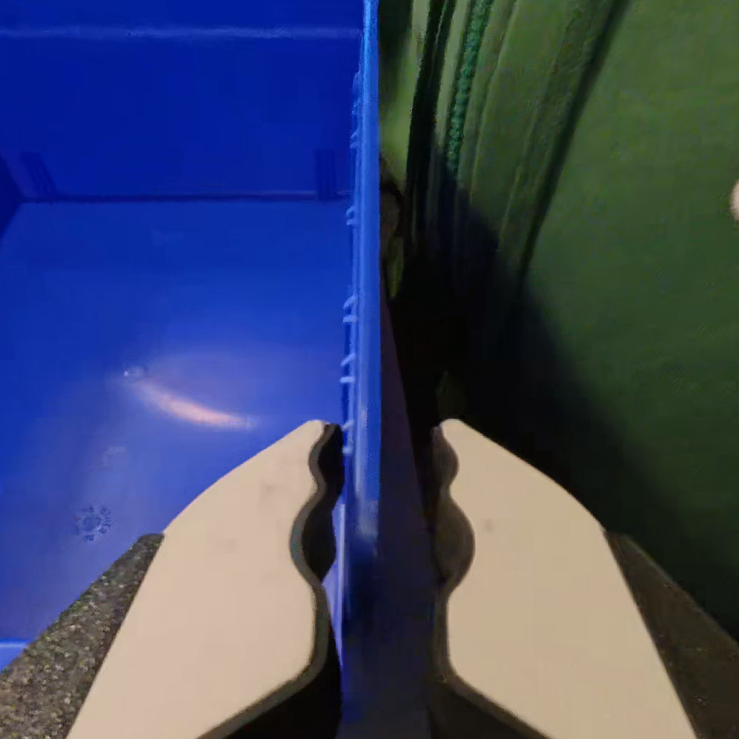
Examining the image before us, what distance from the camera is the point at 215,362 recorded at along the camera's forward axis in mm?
273

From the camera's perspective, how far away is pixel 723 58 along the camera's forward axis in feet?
0.508

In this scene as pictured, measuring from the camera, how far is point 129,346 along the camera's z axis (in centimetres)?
28.1

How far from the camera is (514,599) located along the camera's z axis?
77 mm

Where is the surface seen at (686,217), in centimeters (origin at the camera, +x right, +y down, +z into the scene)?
(8.3, -3.7, 16.5)

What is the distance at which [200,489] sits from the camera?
227 millimetres

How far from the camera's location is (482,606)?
0.248ft

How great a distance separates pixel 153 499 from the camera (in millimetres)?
225

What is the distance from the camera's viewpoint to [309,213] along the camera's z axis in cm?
34.8

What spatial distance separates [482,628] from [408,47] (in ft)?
1.010

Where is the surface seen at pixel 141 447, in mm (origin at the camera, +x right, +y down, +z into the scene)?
(-92, 35, 242)
